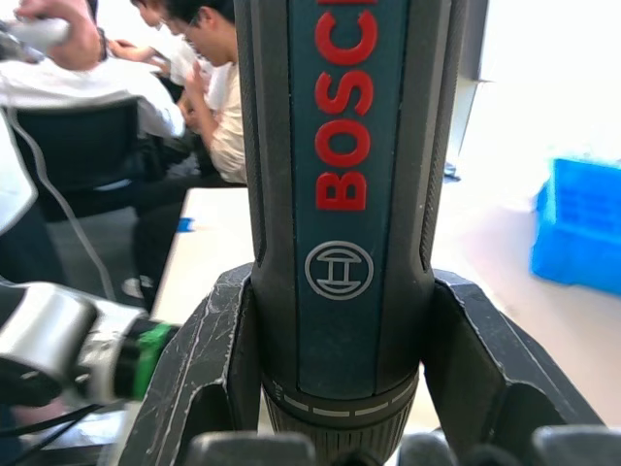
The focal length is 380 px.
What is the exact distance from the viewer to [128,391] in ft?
0.835

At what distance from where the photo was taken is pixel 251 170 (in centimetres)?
6.6

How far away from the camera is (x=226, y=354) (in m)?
0.060

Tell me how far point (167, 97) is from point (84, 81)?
0.264m

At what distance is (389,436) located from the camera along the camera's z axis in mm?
84

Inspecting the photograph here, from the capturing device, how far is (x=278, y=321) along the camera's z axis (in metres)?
0.074

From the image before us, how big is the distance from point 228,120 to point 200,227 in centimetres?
52.6

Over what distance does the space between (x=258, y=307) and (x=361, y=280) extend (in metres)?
0.022

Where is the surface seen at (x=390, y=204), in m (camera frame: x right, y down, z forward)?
(0.013, -0.004, 0.062)

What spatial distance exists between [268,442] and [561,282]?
53.3 centimetres

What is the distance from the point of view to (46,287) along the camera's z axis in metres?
0.262

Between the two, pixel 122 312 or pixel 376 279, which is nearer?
pixel 376 279

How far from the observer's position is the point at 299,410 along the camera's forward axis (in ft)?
0.261

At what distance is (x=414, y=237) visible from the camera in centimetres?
6.6

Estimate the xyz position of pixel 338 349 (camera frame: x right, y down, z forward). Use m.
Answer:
(0.005, 0.023, 0.075)

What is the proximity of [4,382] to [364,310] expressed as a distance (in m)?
0.274

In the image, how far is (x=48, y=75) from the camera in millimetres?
978

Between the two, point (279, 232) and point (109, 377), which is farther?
point (109, 377)

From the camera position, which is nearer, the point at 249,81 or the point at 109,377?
the point at 249,81

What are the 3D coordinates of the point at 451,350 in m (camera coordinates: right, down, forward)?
(0.025, 0.022, 0.070)

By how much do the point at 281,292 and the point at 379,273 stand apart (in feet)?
0.060
